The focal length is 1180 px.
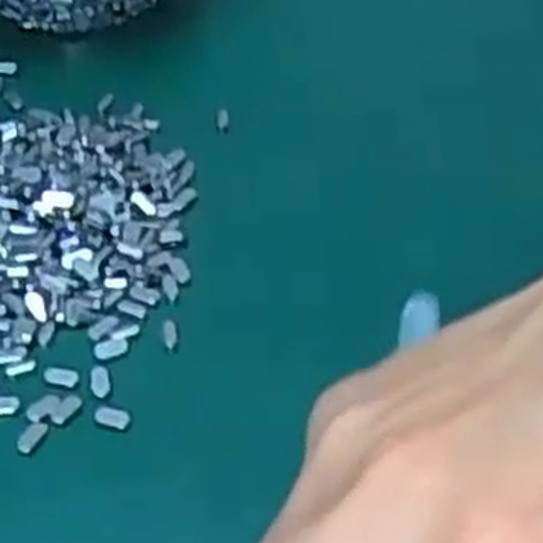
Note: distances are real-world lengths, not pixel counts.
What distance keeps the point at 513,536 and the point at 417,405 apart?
0.111 ft

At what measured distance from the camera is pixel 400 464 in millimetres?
179

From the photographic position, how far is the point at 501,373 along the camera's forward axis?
0.195 m

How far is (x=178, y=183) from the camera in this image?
1.021 feet

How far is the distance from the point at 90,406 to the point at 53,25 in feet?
0.466

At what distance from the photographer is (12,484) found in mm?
253

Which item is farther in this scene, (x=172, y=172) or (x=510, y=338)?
(x=172, y=172)

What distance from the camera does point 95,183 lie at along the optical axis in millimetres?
303

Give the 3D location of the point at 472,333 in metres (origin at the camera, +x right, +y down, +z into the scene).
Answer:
(0.036, 0.011, 0.214)

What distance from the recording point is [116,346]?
10.83 inches

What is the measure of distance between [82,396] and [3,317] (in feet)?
0.101

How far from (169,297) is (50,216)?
0.120ft

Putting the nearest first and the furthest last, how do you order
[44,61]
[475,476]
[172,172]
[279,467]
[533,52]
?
1. [475,476]
2. [279,467]
3. [172,172]
4. [44,61]
5. [533,52]

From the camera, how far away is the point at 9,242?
28.9 centimetres

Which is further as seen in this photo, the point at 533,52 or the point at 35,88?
the point at 533,52

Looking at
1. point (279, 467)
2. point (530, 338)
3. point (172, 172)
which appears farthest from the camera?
point (172, 172)

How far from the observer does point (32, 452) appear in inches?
10.14

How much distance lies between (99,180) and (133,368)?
0.058m

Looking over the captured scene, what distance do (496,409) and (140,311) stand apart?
11.8 cm

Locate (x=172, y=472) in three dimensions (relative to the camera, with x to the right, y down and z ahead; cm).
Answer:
(-2.2, 4.4, 25.7)

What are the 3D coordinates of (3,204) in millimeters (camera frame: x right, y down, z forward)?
(-68, -17, 293)

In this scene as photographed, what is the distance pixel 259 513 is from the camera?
9.96 inches

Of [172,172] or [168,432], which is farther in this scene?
[172,172]
